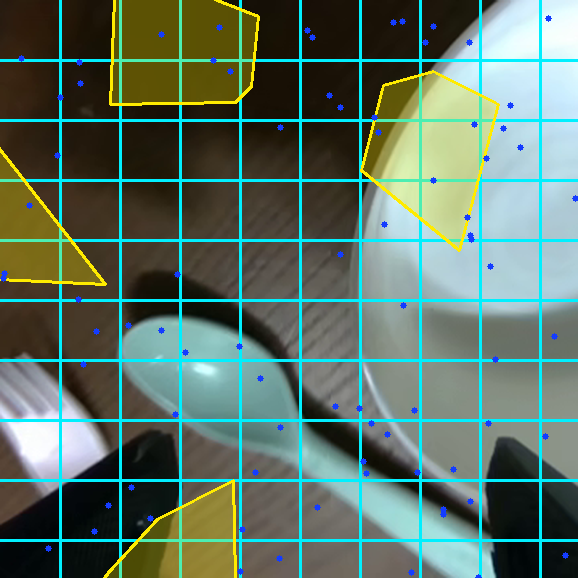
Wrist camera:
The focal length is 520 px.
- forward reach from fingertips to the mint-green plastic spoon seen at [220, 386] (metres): 0.049
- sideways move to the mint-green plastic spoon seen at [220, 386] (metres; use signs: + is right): -0.030
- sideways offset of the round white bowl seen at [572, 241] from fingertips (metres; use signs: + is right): 0.066
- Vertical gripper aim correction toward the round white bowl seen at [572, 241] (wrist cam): up
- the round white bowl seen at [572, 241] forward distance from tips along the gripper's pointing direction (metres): 0.060
